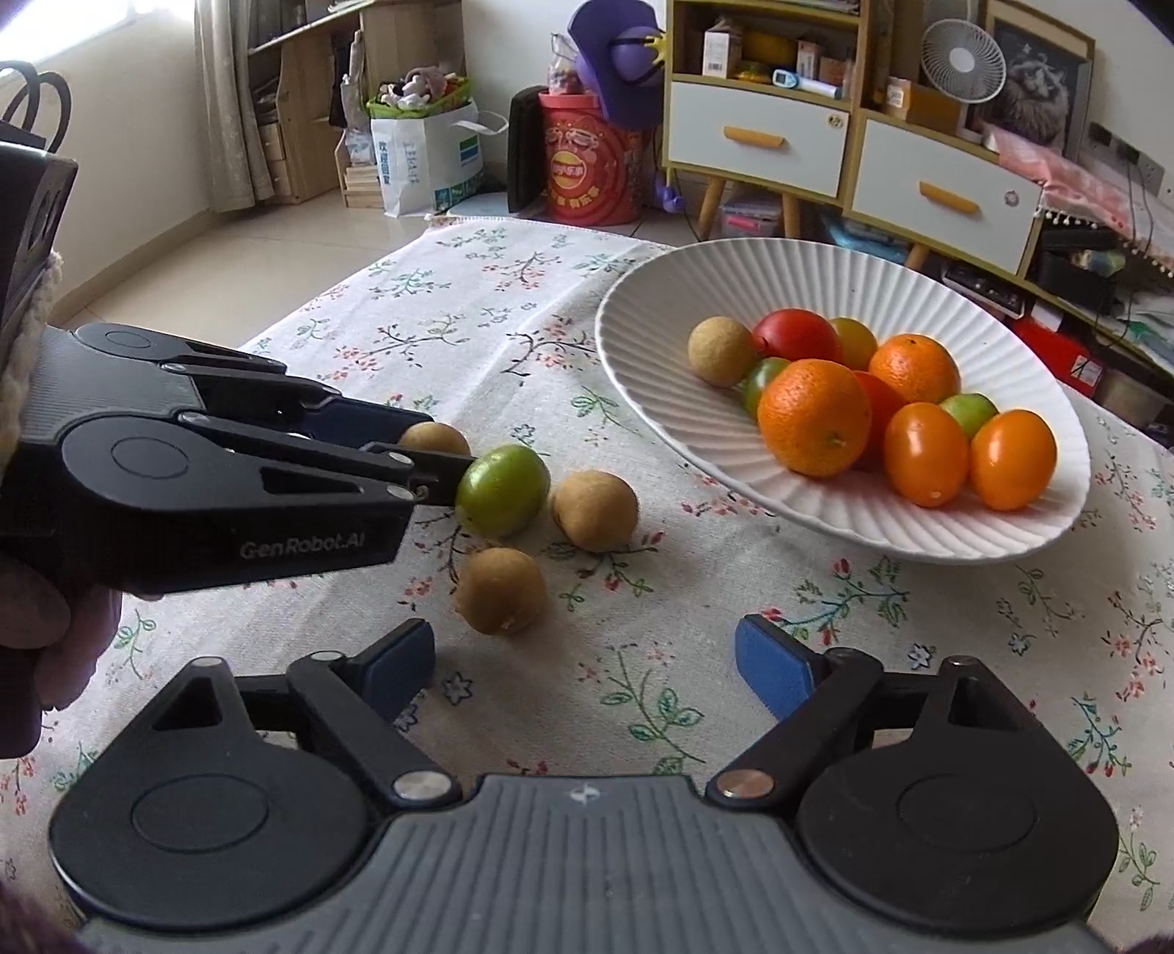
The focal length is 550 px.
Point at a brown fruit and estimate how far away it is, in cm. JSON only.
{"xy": [593, 505], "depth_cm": 16.3}
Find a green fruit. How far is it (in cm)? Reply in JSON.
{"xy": [503, 492], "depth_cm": 16.8}
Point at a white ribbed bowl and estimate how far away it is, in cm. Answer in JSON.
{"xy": [646, 319], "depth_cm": 20.9}
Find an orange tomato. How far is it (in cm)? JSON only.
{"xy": [1012, 452], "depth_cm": 12.8}
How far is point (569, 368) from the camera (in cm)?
23.5
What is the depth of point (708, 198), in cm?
101.2
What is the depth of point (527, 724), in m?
0.137
